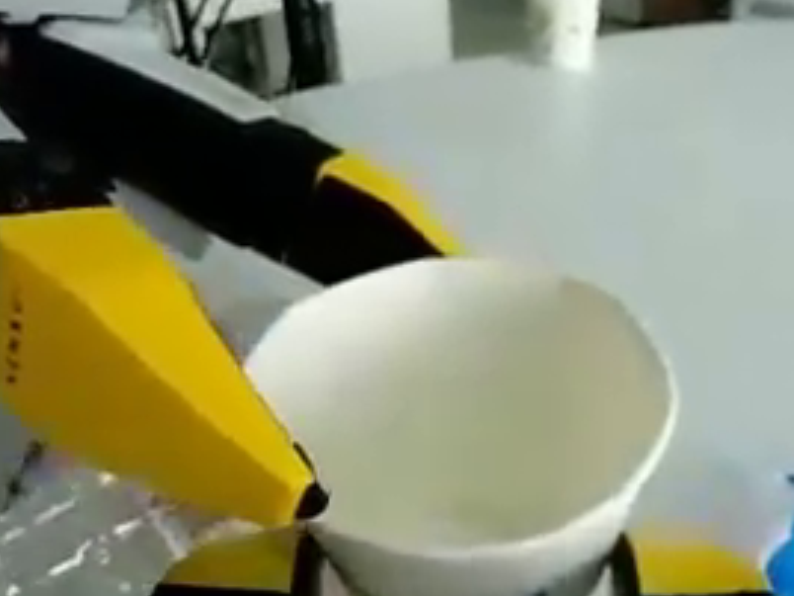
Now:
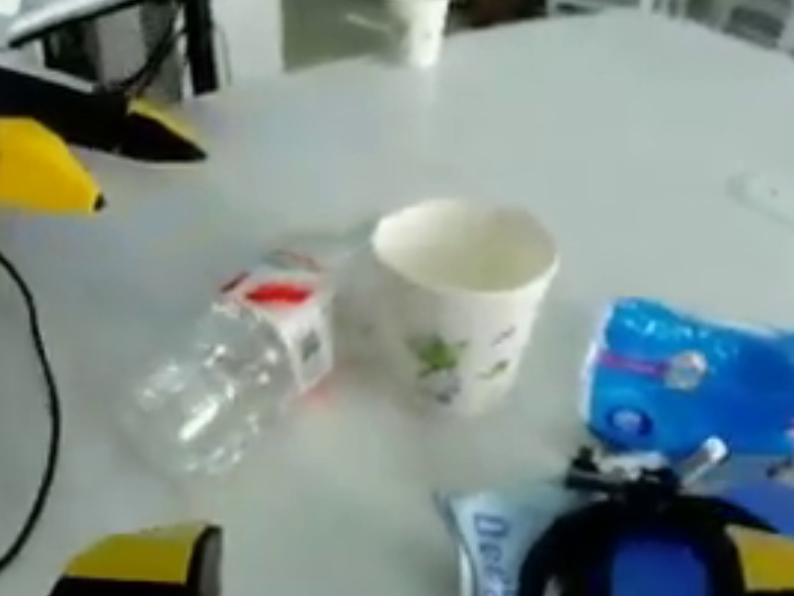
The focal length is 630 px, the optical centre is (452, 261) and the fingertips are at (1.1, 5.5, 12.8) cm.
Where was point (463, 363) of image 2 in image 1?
out of view
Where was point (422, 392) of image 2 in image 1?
out of view
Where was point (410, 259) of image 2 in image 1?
[363, 393]
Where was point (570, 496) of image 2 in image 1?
out of view
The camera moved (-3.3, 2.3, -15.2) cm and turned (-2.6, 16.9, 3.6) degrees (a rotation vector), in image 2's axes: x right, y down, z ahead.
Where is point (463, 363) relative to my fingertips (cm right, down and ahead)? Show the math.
Same point in image 1: out of view, so can't triangulate
Estimated depth: about 25.0 cm
Right of the camera = (x - centre x) * depth / focal length = (463 - 452) * 25.0 / 630 = 0.4 cm
Down from the camera = (y - centre y) * depth / focal length = (363 - 261) * 25.0 / 630 = 4.0 cm
Offset = (right, down, depth) - fingertips = (0.4, 4.0, 25.0) - (1.1, 5.5, 12.8) = (-0.7, -1.5, 12.2) cm
Between the fingers? no
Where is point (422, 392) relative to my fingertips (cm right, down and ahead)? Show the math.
Same point in image 1: out of view, so can't triangulate
Estimated depth: about 27.1 cm
Right of the camera: about -1.3 cm
Down from the camera: about 5.8 cm
Offset = (right, down, depth) - fingertips = (-1.3, 5.8, 27.1) - (1.1, 5.5, 12.8) = (-2.4, 0.3, 14.3) cm
Between the fingers? no
